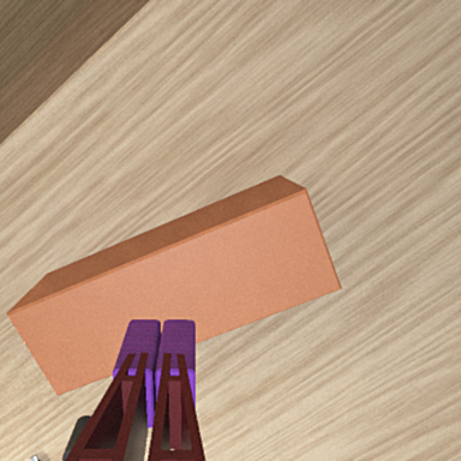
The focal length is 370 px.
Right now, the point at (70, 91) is 14.3 cm from the gripper tips.
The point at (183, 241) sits 5.4 cm from the gripper's fingertips.
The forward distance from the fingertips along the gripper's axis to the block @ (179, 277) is 4.9 cm.
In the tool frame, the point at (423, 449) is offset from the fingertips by 16.7 cm right, 14.5 cm down and 10.0 cm forward.
